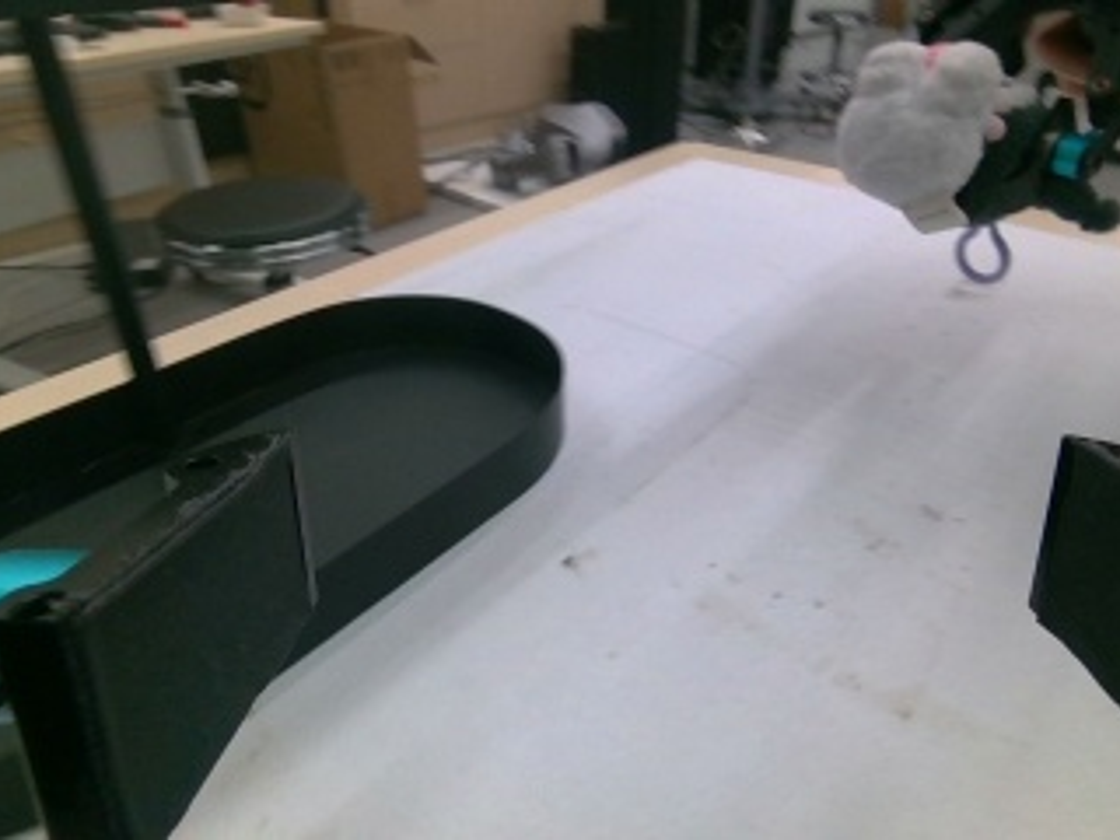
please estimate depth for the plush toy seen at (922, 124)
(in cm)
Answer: 24.9 cm
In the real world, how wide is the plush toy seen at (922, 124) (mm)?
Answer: 47 mm
